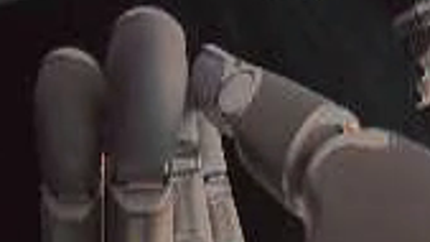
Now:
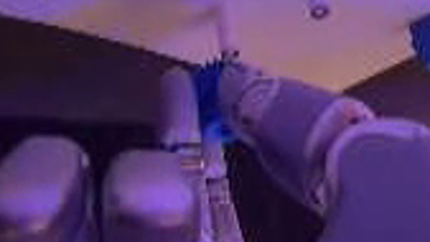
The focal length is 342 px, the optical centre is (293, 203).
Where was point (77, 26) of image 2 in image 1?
out of view
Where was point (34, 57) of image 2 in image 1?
out of view
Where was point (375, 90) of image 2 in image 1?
out of view
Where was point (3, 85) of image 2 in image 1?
out of view
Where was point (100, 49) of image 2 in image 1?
out of view
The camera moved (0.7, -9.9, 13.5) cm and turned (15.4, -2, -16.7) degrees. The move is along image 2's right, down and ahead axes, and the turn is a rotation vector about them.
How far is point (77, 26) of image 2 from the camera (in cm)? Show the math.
Same point in image 1: out of view, so can't triangulate
Depth ≈ 11.7 cm
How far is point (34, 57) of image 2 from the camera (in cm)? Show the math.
Same point in image 1: out of view, so can't triangulate
Depth ≈ 12.5 cm
